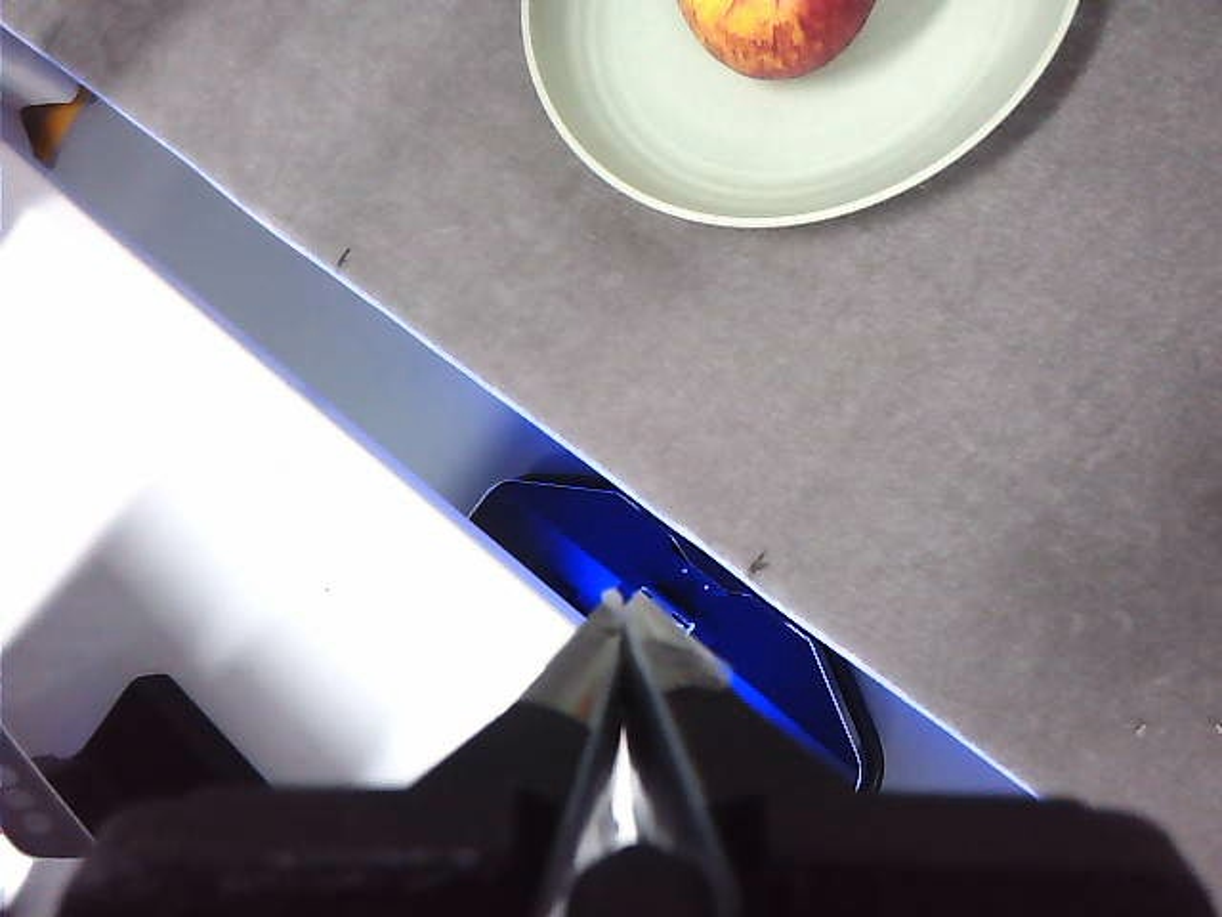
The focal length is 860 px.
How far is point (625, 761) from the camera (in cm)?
12.0
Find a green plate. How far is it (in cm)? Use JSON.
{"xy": [764, 161], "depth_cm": 32.2}
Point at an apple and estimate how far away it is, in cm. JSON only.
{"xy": [774, 29], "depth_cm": 28.0}
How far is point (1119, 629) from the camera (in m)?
0.271
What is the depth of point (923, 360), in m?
0.299
